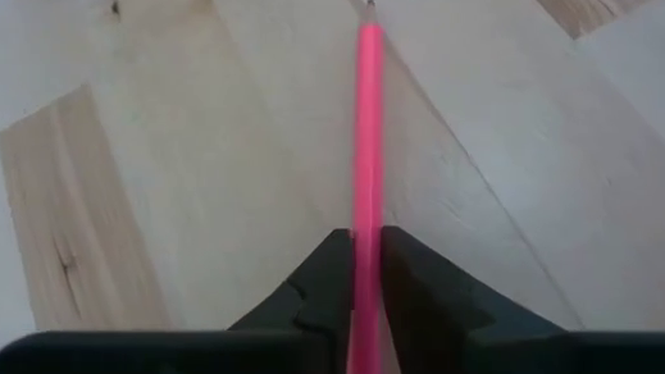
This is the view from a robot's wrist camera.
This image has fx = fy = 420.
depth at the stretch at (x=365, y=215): 10 centimeters
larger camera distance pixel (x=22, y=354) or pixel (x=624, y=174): Pixel (x=624, y=174)
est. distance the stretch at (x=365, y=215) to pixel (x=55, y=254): 8 centimeters
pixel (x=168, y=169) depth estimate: 11 centimeters
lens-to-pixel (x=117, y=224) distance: 11 centimeters
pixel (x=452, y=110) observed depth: 10 centimeters
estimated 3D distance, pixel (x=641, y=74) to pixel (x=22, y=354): 13 centimeters
